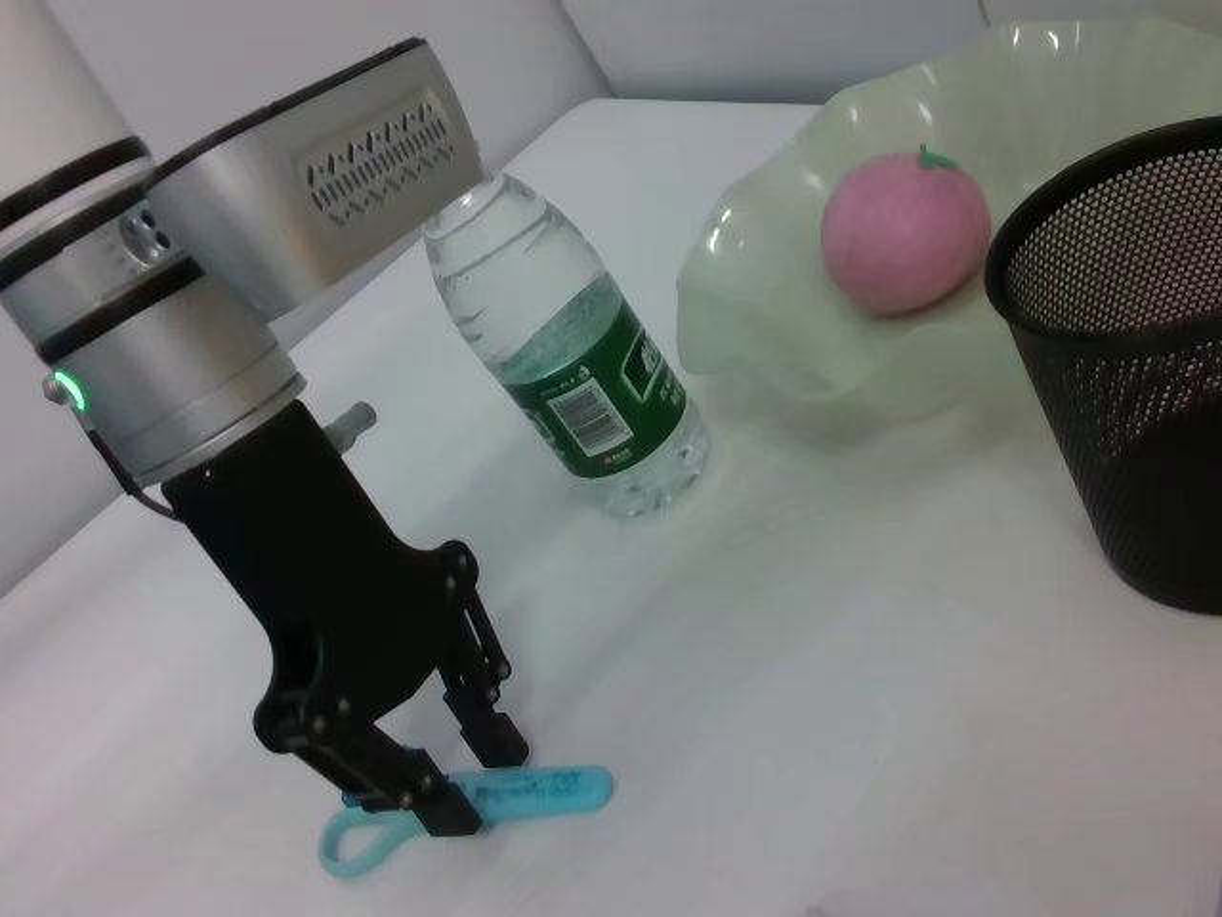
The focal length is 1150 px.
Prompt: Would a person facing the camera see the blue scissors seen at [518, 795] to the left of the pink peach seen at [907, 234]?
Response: No

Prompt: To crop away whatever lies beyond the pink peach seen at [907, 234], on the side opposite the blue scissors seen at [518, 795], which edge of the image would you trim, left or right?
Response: Right

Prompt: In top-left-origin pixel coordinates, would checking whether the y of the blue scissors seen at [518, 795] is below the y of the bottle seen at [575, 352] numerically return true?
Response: No

